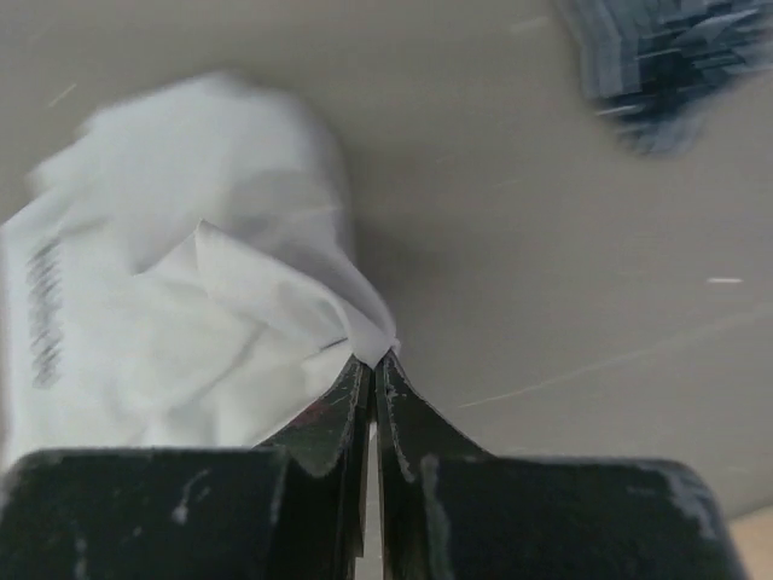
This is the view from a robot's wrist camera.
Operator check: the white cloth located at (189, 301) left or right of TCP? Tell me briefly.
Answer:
The white cloth located at (189, 301) is positioned to the gripper's left.
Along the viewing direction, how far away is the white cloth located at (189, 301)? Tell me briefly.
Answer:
Measured from the camera, the white cloth located at (189, 301) is 7.7 inches away.
